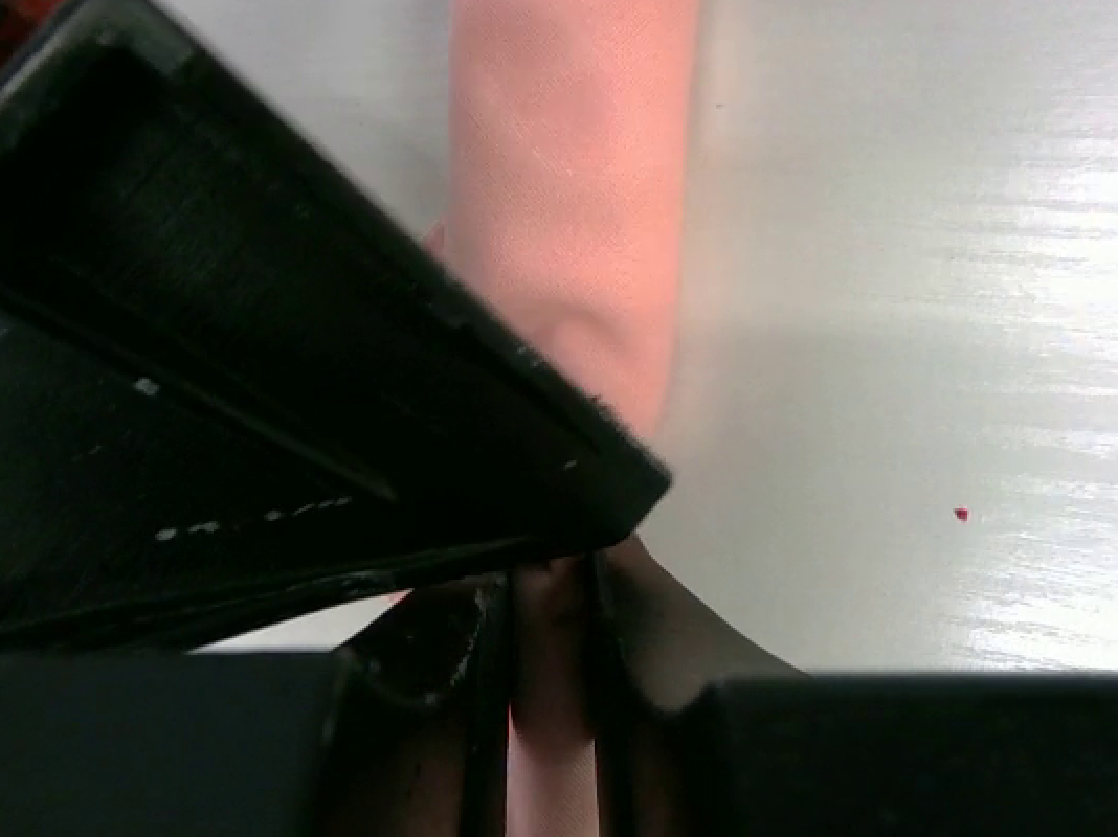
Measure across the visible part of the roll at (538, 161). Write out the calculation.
Real size ≈ 3.8 cm
Opposite edges: (454, 157), (683, 170)
Size in pixels = √((683 - 454)² + (170 - 157)²) = 229 px
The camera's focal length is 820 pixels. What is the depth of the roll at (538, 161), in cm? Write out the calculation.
Depth = focal length × real size / size in pixels = 820 × 3.8 / 229 = 13.6 cm
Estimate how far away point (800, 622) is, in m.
0.142
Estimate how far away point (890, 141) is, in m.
0.130
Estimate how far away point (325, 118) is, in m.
0.174
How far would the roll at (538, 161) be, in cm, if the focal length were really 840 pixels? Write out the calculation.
Depth = focal length × real size / size in pixels = 840 × 3.8 / 229 = 13.9 cm
